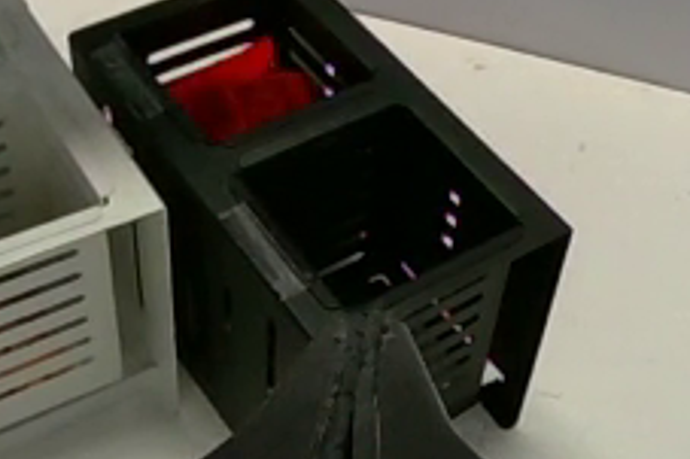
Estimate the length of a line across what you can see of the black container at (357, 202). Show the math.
Physical span ≈ 13.0 cm
Opposite edges: (175, 271), (491, 155)
Apparent span = √((491 − 175)² + (271 − 155)²) = 337 px
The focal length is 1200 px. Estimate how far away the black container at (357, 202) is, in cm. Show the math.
Distance from the camera = focal length × physical span / apparent span = 1200 × 13.0 / 337 = 46.3 cm
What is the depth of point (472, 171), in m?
0.44
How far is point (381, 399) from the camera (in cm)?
11.5
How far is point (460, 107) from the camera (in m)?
0.66
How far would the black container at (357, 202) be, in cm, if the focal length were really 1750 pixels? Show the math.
Distance from the camera = focal length × physical span / apparent span = 1750 × 13.0 / 337 = 67.5 cm
